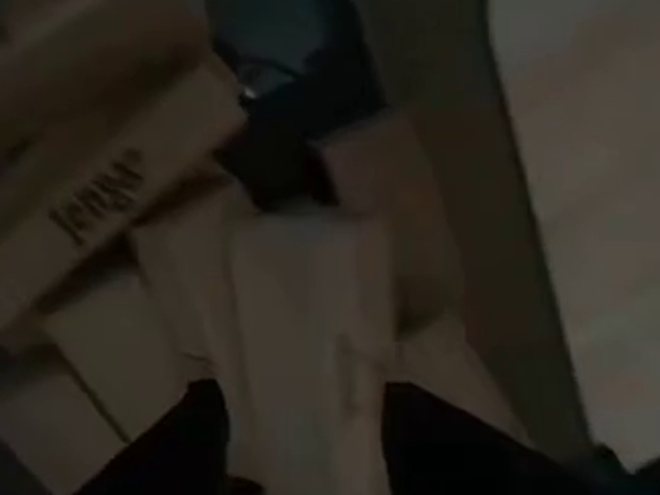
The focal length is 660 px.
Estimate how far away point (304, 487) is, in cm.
16.6
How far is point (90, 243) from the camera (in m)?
0.135
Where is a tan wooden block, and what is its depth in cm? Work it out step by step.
Position in the image: (192, 115)
Edges: (68, 181), (117, 235)
Size in the image = √((117 − 68)² + (235 − 181)²) = 73 px
Physical size ≈ 1.4 cm
Depth = focal length × physical size / size in the image = 660 × 1.4 / 73 = 12.7 cm
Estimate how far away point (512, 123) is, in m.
0.186
